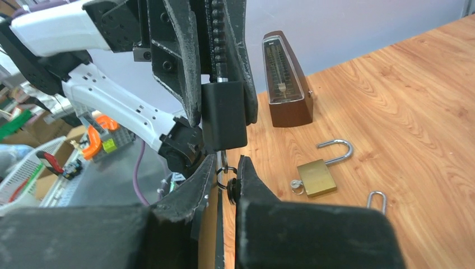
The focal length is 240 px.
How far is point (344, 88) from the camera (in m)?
0.582
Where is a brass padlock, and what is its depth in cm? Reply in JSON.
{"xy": [317, 182], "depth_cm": 41.4}
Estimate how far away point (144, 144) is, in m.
0.681
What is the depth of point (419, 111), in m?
0.456
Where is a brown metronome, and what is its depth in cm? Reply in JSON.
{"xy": [290, 100], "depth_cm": 51.9}
